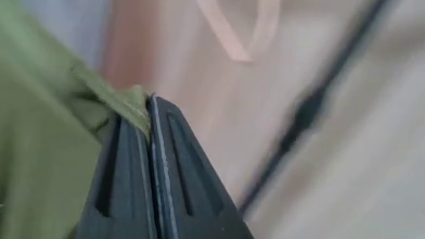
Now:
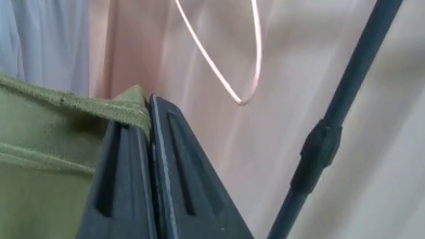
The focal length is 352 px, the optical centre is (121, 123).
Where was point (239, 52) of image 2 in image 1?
[239, 12]
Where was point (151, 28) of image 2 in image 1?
out of view
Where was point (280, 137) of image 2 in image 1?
[268, 101]
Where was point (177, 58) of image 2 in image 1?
[179, 13]
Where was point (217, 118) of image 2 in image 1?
[211, 78]
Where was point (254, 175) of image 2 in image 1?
[239, 135]
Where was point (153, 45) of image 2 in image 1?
out of view
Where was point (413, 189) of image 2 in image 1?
[382, 159]
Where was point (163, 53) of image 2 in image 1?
[165, 7]
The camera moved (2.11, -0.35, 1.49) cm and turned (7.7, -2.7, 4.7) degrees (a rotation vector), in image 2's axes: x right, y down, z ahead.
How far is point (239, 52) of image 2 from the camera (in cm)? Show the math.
Match in image 1: (239, 12)
Lens distortion: small
Corrected for the turn = (239, 12) rotated by (-7.7, 2.7, -4.7) degrees = (246, 51)
Disparity in x = 246 − 239 = 7 px, too small to triangulate
Depth ≈ 59.4 cm
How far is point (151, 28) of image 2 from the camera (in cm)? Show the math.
Match in image 1: out of view, so can't triangulate
Depth ≈ 64.0 cm
